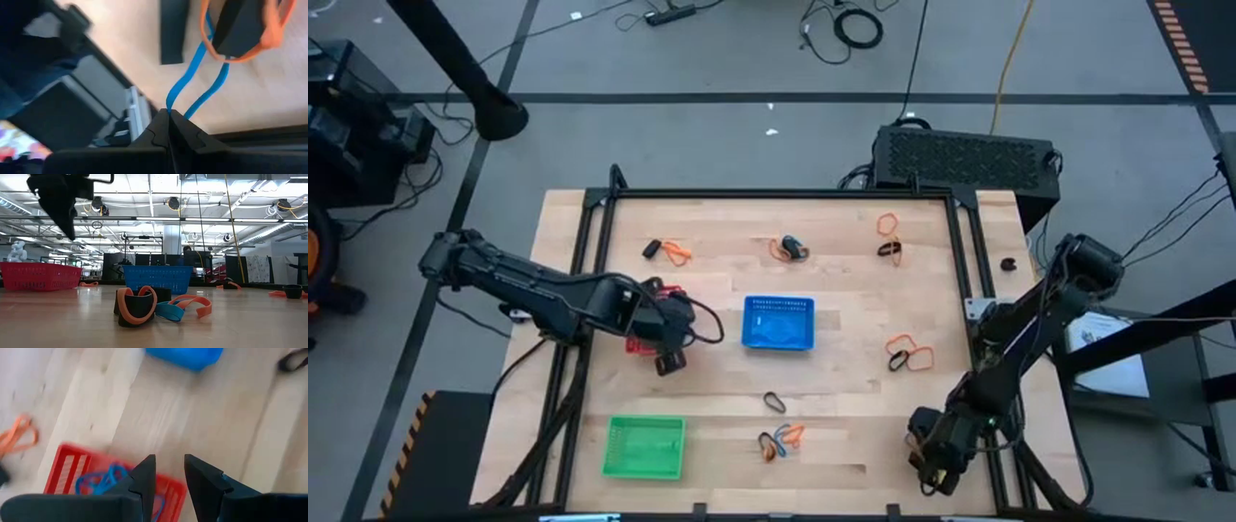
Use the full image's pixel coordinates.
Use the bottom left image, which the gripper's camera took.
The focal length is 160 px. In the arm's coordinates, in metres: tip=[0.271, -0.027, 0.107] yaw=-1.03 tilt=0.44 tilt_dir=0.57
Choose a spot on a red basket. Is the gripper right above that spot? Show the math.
Red basket: pixel (67, 469)
Spot straight below the gripper: (164, 457)
Error right in the picture ~ -0.123 m
Error up in the picture ~ -0.013 m
Picture right, in the arm's axes = (cos(yaw), sin(yaw)) = (cos(-1.03), sin(-1.03)) = (0.515, -0.857)
Picture up, in the arm's axes = (-sin(yaw), cos(yaw)) = (0.857, 0.515)
Move = error right * picture right + error up * picture up = -0.123 * (0.515, -0.857) + (-0.013) * (0.857, 0.515) = (-0.074, 0.099) m
Goal = tip + move = (0.271, -0.027) + (-0.074, 0.099) = (0.197, 0.072) m
Distance to move = sqrt((-0.074)**2 + 0.099**2) = 0.124 m
Lined up (within 0.02 m)? 0.124 >= 0.02, so no
